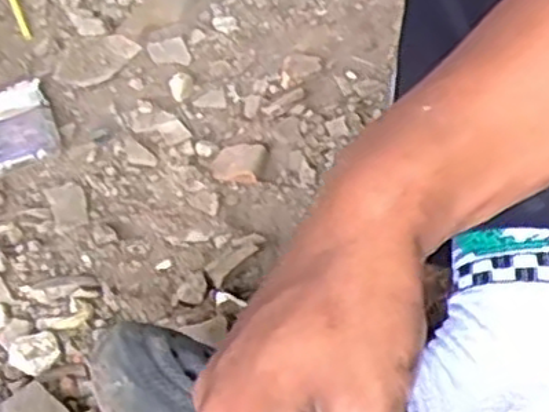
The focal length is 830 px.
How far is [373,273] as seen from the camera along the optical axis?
0.275m

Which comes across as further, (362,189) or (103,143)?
(103,143)

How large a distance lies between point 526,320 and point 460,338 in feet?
0.109

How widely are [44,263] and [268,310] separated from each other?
338 mm

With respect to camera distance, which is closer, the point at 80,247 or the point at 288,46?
the point at 80,247

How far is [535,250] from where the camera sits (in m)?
0.415

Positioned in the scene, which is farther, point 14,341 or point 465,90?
point 14,341

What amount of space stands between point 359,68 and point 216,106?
0.139 metres

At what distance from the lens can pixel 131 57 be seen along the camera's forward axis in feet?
2.547

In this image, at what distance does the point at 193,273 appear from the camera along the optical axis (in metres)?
0.571

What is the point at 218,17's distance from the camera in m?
0.799

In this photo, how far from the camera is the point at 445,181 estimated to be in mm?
289

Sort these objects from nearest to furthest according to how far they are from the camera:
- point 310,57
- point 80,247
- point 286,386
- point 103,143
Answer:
point 286,386 < point 80,247 < point 103,143 < point 310,57

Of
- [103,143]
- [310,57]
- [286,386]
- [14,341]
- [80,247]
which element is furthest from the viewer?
[310,57]

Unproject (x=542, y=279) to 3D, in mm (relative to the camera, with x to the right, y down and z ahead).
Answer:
(134, 37, 411)

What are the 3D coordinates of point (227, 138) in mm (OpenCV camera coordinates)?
(-38, -55, 678)

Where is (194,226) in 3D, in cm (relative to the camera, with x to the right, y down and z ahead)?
(-5.8, 1.5, 60.8)

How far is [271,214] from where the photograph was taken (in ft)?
2.022

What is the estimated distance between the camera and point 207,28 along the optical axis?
79.6cm

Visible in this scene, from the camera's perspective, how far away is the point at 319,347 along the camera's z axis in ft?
0.877

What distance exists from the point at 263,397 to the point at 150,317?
301 mm

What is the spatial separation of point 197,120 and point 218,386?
17.54 inches

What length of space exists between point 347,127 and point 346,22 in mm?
184
